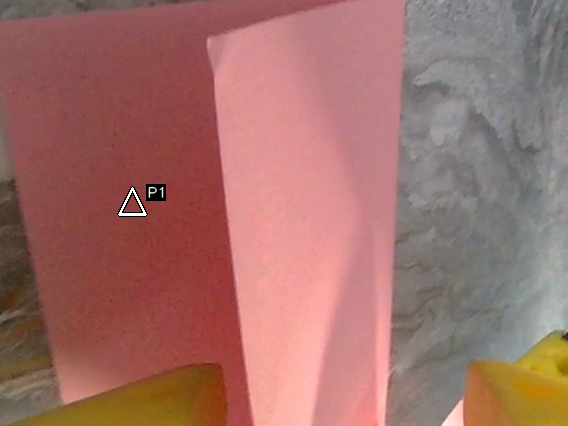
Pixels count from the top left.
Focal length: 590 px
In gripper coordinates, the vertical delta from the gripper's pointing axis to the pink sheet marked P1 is 3.2 centimetres up.
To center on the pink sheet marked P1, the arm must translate left.
